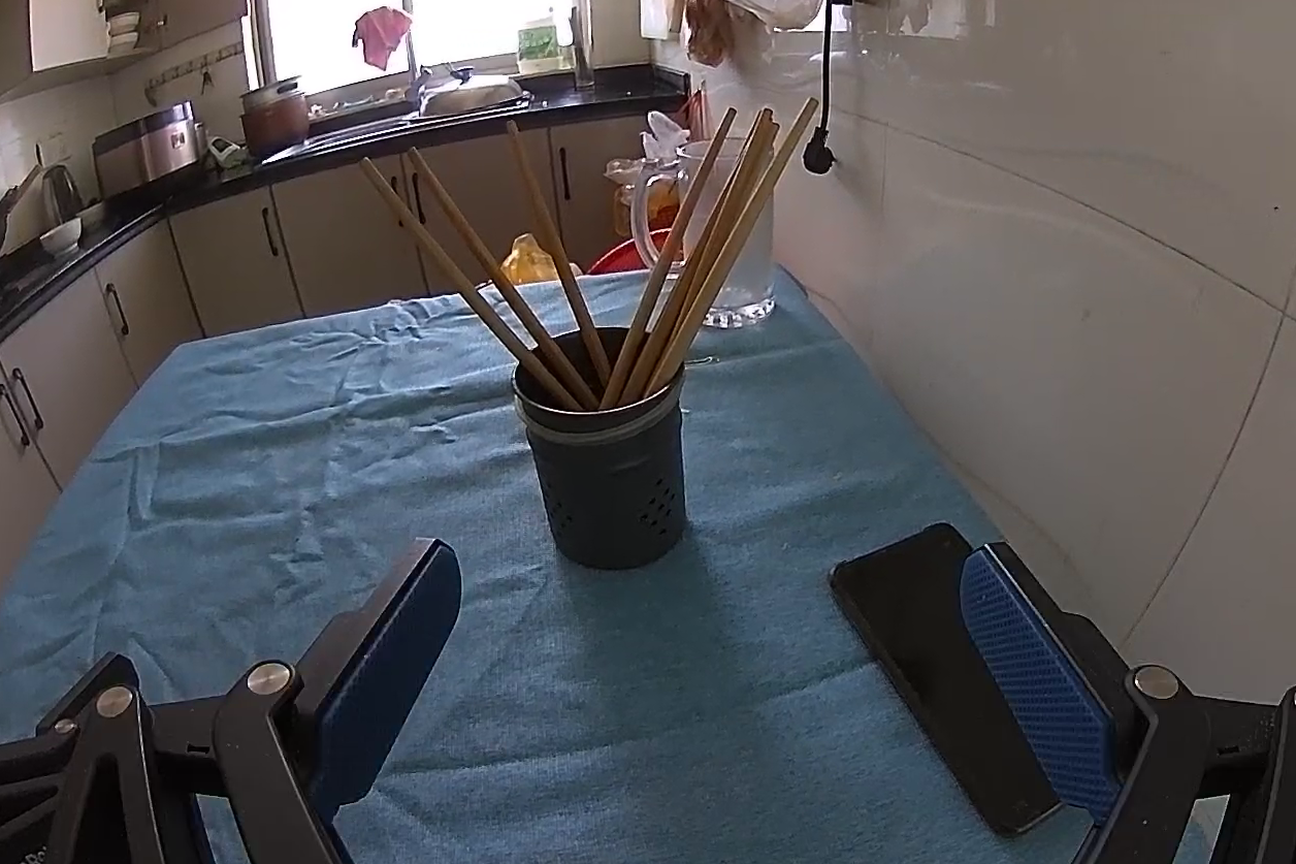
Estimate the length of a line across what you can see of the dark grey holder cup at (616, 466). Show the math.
Real size ≈ 6.9 cm
Endpoints: (537, 468), (683, 465)
Apparent size = sqrt((683 - 537)^2 + (468 - 465)^2) = 146 px
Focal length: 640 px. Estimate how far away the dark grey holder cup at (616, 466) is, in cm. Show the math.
Distance = focal length * real size / apparent size = 640 * 6.9 / 146 = 30.2 cm
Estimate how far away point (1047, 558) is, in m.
0.44
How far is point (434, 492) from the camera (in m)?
0.36
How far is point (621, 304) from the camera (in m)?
0.59
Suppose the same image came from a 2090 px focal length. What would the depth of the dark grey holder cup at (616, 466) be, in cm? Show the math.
Distance = focal length * real size / apparent size = 2090 * 6.9 / 146 = 98.8 cm
